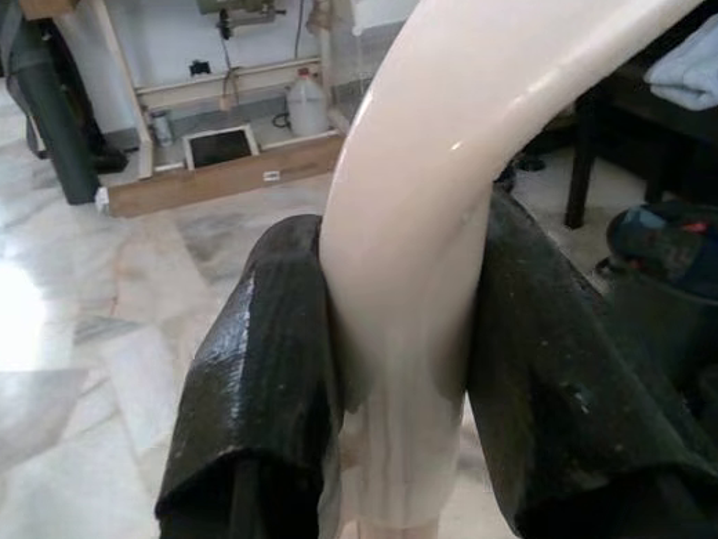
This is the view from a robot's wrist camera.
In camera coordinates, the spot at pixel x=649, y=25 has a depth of 7 cm.
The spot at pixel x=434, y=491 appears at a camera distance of 11 cm.
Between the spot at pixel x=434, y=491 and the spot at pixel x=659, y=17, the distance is 8 cm.
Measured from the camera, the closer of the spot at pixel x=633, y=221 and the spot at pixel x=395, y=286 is the spot at pixel x=395, y=286.
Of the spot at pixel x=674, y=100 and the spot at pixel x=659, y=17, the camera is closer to the spot at pixel x=659, y=17.
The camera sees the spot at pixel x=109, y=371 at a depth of 116 cm.
